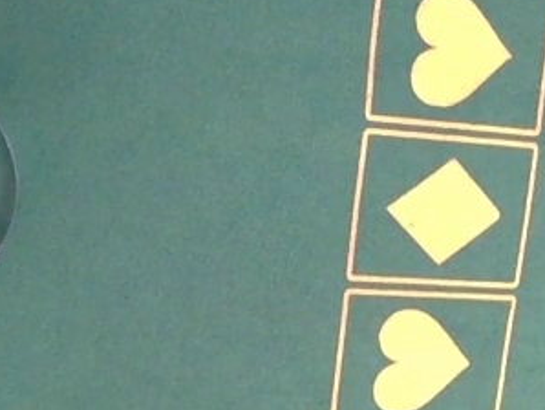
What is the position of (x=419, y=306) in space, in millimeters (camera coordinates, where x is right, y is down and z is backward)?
(43, 30, -219)

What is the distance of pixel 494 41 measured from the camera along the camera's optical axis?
0.22 meters

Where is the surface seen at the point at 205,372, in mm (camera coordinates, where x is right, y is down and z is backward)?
(-19, 47, -199)

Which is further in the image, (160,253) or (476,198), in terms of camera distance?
(476,198)

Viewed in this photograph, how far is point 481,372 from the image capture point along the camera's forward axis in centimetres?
22.8

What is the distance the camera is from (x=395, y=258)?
21.5cm

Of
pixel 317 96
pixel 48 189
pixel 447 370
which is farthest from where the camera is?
pixel 447 370

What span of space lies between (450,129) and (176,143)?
80 millimetres

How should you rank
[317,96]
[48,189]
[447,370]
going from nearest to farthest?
[48,189]
[317,96]
[447,370]

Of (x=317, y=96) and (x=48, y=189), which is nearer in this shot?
(x=48, y=189)

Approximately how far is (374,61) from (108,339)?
4.16 inches

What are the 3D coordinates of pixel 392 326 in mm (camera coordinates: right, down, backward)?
(35, 36, -217)

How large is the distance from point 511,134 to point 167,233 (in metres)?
0.10

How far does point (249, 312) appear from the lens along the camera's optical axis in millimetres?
202

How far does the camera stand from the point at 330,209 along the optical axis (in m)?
0.21

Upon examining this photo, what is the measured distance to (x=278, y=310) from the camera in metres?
0.20

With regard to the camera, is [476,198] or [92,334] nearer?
[92,334]

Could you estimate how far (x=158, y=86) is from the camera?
189mm

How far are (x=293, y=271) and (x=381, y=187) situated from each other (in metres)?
0.04

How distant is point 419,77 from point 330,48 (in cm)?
2.8

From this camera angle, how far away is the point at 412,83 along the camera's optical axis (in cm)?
21.1

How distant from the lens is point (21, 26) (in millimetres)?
176

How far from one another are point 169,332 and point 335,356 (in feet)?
0.17
